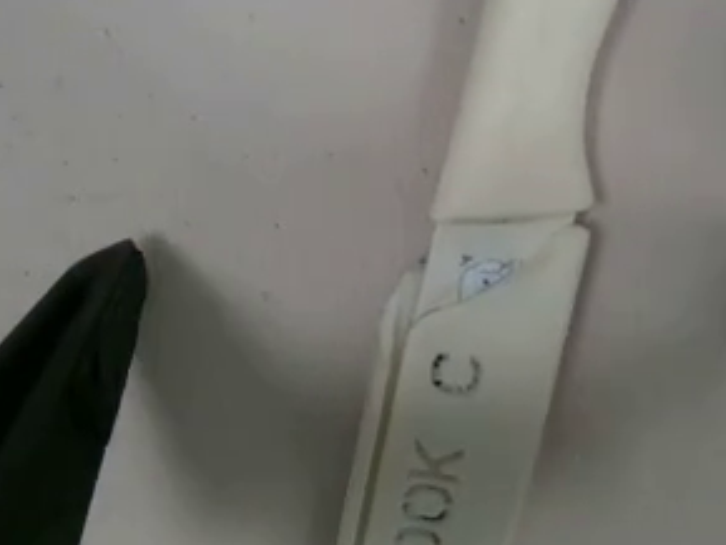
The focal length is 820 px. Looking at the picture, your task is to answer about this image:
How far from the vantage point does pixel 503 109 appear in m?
0.112

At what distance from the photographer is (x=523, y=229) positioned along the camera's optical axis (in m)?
0.117

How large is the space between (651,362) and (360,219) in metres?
0.051

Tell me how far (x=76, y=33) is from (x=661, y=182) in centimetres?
9.0

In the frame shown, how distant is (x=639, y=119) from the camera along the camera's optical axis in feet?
0.396

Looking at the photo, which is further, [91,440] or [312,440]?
[312,440]

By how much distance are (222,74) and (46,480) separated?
0.064m

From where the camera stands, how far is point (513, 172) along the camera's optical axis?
0.114 meters

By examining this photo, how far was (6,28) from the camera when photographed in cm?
12.4

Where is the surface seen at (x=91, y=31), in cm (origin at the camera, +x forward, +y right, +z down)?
(12.4, -4.0, -3.5)

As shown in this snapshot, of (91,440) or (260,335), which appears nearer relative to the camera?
(91,440)

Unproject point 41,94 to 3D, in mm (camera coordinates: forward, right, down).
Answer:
(125, -48, -27)

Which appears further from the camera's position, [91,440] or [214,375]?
[214,375]

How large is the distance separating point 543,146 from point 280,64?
4.1 centimetres

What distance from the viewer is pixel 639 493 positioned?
5.06 inches

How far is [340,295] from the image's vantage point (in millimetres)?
128

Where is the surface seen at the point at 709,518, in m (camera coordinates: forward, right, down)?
(0.129, 0.056, 0.040)

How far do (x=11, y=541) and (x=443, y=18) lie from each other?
8.8 centimetres

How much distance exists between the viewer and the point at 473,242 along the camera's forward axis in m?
0.117

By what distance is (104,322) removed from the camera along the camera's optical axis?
104 mm

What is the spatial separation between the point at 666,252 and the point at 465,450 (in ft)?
0.142
